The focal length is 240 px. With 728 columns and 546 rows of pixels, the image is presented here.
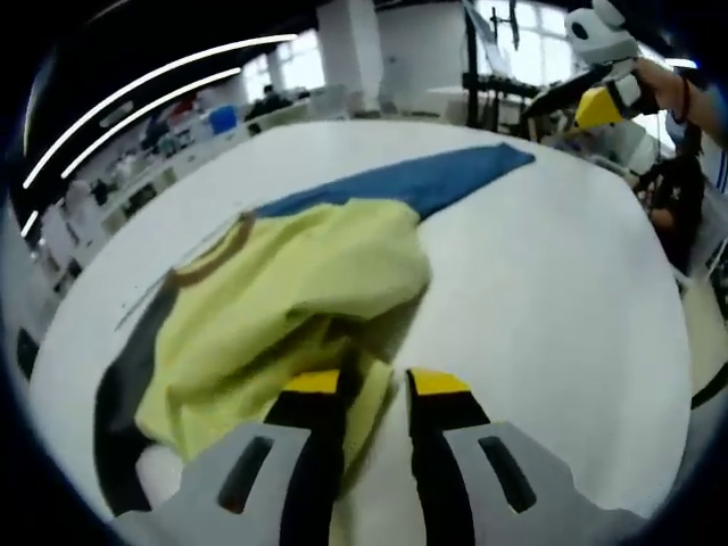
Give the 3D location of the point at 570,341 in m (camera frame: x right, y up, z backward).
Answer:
(0.127, -0.048, -0.111)

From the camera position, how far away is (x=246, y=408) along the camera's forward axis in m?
0.10

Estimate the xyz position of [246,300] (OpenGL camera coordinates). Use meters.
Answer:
(-0.096, -0.025, -0.164)

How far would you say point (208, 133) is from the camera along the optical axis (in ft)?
5.80

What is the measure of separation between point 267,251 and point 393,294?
5.03 inches

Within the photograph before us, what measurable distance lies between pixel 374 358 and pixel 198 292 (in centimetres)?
17.0

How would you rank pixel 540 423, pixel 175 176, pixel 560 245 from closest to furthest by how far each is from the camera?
1. pixel 540 423
2. pixel 560 245
3. pixel 175 176

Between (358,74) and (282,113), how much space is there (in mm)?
1684

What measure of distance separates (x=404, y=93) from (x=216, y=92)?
4.23 metres

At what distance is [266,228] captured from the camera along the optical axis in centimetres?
22.8

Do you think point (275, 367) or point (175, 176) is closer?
point (275, 367)

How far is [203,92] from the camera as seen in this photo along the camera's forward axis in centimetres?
331.5

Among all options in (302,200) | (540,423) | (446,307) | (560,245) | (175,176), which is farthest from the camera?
(175,176)

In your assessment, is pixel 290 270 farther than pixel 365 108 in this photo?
No

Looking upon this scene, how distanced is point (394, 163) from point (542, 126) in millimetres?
1731

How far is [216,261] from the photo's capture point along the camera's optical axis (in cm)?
20.4

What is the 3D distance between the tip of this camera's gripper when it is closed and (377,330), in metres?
0.02

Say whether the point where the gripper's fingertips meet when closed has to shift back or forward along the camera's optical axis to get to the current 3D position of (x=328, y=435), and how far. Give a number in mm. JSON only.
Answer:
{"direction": "back", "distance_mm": 61}

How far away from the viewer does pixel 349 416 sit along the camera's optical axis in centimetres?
10.0

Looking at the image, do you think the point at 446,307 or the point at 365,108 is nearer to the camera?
the point at 446,307

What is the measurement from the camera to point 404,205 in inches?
8.26

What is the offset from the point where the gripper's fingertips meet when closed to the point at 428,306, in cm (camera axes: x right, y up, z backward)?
(3.8, 2.6, -2.5)

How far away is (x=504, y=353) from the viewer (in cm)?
11.8

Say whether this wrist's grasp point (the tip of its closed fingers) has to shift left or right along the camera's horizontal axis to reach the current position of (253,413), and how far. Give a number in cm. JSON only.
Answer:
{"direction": "left", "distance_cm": 6.1}

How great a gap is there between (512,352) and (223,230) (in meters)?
0.32

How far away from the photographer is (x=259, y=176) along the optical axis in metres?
0.38

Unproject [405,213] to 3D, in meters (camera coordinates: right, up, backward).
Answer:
(0.027, 0.046, -0.200)
